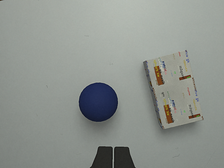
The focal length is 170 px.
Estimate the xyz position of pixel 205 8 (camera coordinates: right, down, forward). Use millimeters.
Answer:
(151, -122, 266)

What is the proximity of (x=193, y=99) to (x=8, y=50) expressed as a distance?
1.020ft

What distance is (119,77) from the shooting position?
277 mm

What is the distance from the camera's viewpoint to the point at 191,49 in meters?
0.270

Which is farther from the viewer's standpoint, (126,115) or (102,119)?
(126,115)

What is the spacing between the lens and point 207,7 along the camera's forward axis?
265 mm

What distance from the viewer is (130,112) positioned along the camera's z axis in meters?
0.279

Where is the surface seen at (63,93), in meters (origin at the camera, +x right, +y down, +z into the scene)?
(-0.083, 0.015, 0.282)

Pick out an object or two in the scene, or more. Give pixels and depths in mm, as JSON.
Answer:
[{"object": "box", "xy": [173, 90], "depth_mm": 246}, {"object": "ball", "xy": [98, 101], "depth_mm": 221}]

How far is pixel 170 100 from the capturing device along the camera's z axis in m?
0.247

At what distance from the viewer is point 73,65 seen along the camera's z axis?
0.916 feet

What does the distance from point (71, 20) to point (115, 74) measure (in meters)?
0.115

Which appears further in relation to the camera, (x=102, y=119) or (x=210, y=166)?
(x=210, y=166)

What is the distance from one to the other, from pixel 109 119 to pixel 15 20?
0.232 metres

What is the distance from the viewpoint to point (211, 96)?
27.2 centimetres

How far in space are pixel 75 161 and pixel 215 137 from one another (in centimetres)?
24.2

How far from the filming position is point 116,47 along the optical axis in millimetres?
275
